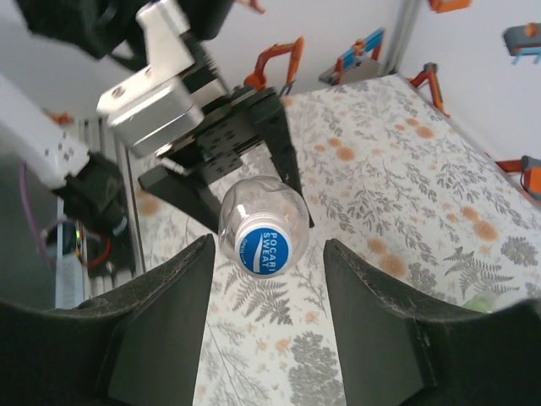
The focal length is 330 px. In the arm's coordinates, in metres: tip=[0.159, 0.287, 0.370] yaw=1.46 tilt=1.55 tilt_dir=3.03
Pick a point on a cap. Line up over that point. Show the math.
Cap: at (264, 241)
Going straight down, the gripper lands at: (267, 265)
Error right in the picture ≈ -0.002 m
Error up in the picture ≈ 0.009 m
Picture right, in the arm's axes = (cos(yaw), sin(yaw)) = (cos(1.46), sin(1.46)) = (0.111, 0.994)
Picture up, in the arm's axes = (-sin(yaw), cos(yaw)) = (-0.994, 0.111)
Move = error right · picture right + error up · picture up = -0.002 · (0.111, 0.994) + 0.009 · (-0.994, 0.111) = (-0.009, -0.001) m
Target = tip + move = (0.159, 0.287) + (-0.009, -0.001) = (0.150, 0.286) m
Distance to move = √((-0.009)² + (-0.001)²) = 0.009 m
Already lined up (within 0.02 m)? 0.009 < 0.02, so yes
